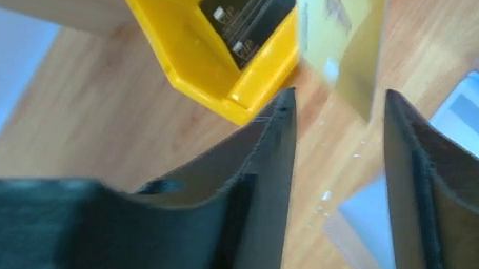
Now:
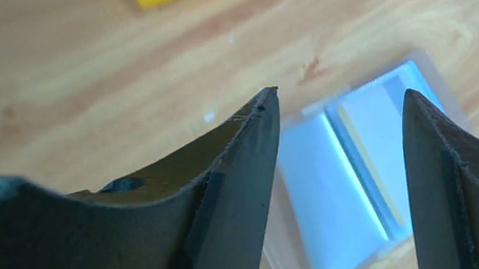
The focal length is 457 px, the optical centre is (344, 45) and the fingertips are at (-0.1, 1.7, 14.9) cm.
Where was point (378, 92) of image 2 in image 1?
[449, 119]
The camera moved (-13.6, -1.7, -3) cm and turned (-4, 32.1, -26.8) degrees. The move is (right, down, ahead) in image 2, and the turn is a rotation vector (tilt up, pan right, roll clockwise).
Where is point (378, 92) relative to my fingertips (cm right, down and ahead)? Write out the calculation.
In image 1: (449, 119)
Lens distortion: small
With the camera's turn undone = (449, 119) rotated by (4, -32.1, 26.8) degrees = (155, 69)
Disparity in x = 155 - 378 = -223 px
Pixels from centre = 155 - 344 = -189 px
Depth = (focal length * move right - pixels from centre * move ahead) / disparity = (457 * (-13.6) - (-189) * (-3)) / (-223) = (-6215.2 - 567) / (-223) = -6782.2 / (-223) = 30.4 cm
Right of the camera = (x - centre x) * depth / focal length = (378 - 344) * 30.4 / 457 = 2.3 cm
Down from the camera = (y - centre y) * depth / focal length = (92 - 45) * 30.4 / 457 = 3.1 cm
Offset = (right, down, depth) - fingertips = (2.3, 3.1, 30.4) - (-0.1, 1.7, 14.9) = (2.4, 1.4, 15.5) cm
If I closed now, would that point be between the fingertips? no
